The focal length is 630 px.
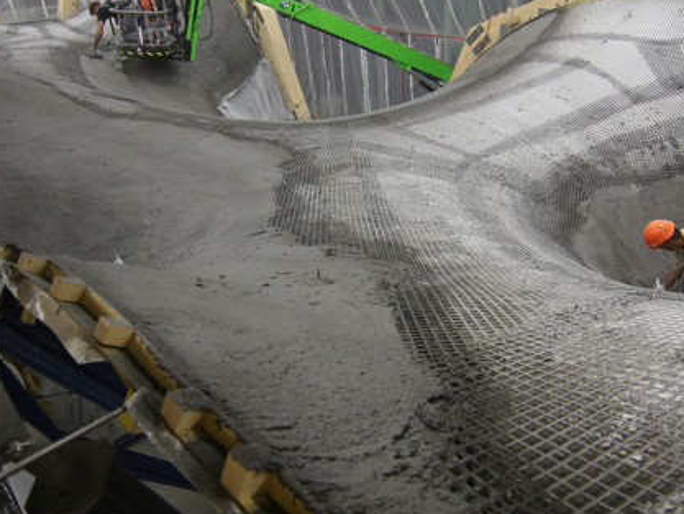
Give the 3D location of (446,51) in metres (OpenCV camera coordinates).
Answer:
(2.23, -4.20, 13.16)

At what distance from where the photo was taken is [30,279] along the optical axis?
7.04 ft

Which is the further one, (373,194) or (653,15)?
(653,15)

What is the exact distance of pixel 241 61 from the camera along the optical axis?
1121 cm

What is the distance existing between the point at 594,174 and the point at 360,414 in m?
4.25

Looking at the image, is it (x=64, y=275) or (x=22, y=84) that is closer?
(x=64, y=275)

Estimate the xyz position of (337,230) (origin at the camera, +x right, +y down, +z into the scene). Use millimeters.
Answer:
(-9, -129, 3366)

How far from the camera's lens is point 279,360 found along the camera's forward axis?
2.03m

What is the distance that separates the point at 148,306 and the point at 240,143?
271 cm

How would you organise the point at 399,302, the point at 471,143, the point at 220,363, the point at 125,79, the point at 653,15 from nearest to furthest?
the point at 220,363
the point at 399,302
the point at 471,143
the point at 653,15
the point at 125,79

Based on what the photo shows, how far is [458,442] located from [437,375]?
0.35m

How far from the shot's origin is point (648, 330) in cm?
231

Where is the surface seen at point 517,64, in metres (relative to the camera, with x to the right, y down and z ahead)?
(1.95, -2.09, 6.88)

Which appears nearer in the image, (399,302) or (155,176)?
(399,302)

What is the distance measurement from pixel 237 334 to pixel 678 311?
1.82 m

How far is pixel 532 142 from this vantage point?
5.38 m

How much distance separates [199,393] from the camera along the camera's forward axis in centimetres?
171

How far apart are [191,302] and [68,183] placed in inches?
72.1

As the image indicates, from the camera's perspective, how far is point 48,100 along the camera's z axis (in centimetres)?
507

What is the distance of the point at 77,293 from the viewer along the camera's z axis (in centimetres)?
203

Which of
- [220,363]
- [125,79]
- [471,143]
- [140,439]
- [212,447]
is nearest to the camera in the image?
[212,447]

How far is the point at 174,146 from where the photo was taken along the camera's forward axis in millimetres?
4548

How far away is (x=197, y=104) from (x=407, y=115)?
505 centimetres
